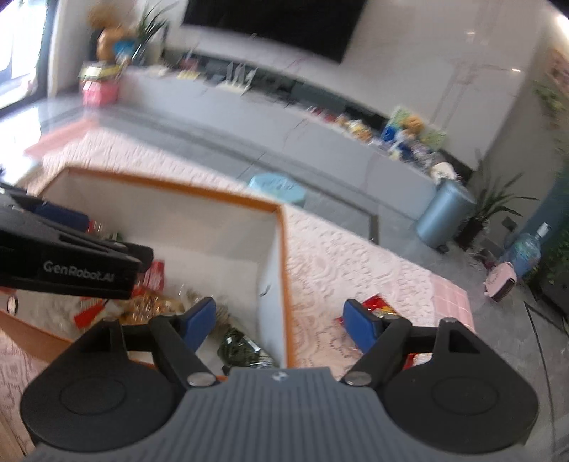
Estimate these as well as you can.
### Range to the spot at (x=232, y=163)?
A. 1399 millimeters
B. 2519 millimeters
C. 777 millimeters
A

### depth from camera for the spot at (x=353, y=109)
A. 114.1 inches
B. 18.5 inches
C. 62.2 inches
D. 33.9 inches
C

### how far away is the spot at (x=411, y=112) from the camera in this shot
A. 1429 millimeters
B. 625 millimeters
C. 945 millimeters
A

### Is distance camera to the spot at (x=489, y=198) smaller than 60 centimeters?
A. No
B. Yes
A

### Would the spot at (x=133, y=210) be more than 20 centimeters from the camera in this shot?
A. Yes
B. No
A

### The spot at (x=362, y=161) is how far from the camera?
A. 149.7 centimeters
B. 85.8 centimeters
A

